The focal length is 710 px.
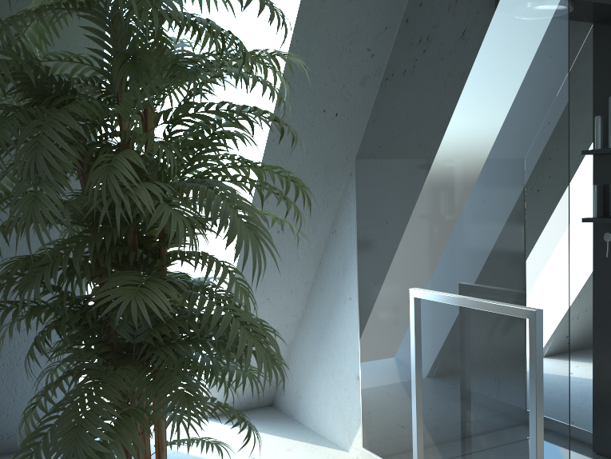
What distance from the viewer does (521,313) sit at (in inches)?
81.3

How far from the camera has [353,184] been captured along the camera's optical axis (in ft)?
10.3

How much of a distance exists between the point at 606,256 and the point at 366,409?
4.06 ft

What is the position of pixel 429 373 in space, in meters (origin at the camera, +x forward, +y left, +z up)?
(2.70, -0.48, -0.55)

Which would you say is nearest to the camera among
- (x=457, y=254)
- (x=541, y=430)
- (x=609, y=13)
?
(x=541, y=430)

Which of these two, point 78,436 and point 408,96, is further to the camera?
point 408,96

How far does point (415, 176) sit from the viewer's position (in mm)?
2726

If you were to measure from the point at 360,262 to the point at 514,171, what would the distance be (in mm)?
1032

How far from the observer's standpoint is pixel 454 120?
8.20 ft

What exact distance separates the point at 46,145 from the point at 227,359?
0.61m

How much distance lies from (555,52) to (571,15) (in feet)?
3.36

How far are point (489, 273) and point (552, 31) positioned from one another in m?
0.79

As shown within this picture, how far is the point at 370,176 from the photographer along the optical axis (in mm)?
3014

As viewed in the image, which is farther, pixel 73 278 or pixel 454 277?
pixel 454 277

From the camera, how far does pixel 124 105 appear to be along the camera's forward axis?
175 centimetres

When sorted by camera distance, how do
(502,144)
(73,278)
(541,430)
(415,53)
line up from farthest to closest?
(415,53), (502,144), (541,430), (73,278)

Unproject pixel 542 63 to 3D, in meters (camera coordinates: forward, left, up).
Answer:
(2.12, -0.71, 0.49)

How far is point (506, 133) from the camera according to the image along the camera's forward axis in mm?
2269

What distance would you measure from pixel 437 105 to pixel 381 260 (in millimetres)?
716

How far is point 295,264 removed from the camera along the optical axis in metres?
3.42

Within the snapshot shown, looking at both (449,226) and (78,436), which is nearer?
(78,436)

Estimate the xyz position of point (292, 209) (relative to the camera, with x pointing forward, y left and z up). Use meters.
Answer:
(3.18, 0.06, 0.09)

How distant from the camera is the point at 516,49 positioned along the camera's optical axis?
2.22 metres
